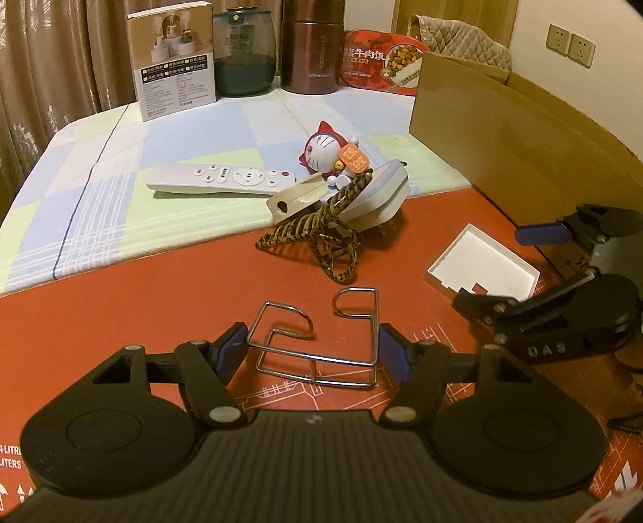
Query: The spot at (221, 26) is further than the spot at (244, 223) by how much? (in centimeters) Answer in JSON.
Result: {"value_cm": 11.4}
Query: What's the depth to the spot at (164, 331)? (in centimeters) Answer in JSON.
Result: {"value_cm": 17.7}
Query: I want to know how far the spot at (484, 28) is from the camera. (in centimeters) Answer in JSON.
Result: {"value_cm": 59.5}
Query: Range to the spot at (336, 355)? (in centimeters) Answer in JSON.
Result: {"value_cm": 17.6}
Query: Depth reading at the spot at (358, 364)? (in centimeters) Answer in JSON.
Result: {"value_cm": 17.1}
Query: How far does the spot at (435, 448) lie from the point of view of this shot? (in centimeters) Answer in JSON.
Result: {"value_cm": 4.8}
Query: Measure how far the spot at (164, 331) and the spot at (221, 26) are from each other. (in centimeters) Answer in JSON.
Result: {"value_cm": 46.1}
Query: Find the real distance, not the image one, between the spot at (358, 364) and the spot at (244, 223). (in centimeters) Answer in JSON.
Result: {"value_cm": 14.9}
